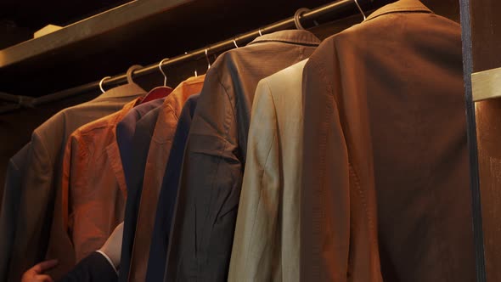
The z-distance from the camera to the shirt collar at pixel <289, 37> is 2.48 m.
